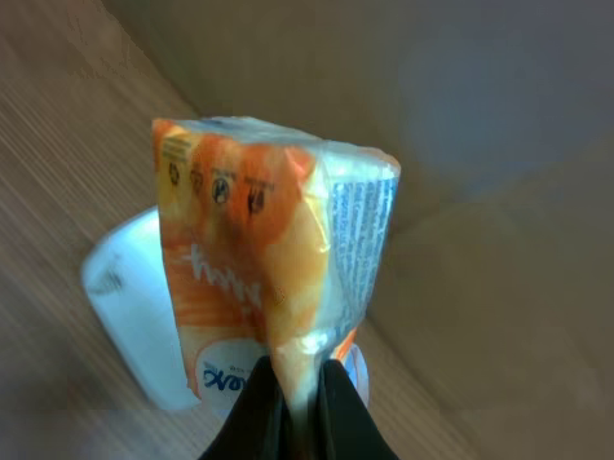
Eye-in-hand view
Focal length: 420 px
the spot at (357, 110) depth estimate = 25 centimeters
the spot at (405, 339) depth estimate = 33 centimeters
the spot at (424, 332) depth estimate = 31 centimeters
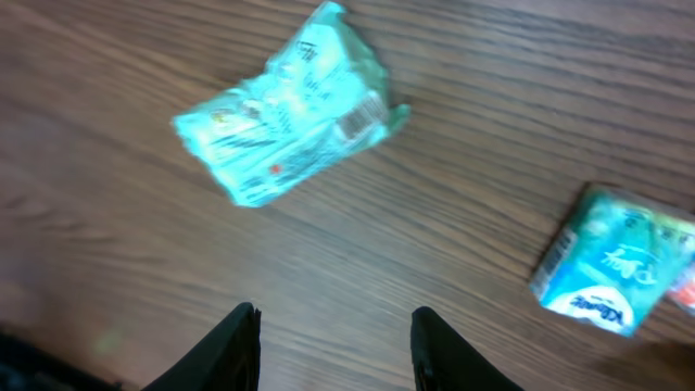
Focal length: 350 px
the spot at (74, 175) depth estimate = 29 centimeters
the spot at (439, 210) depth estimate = 22 centimeters
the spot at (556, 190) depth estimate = 20 centimeters
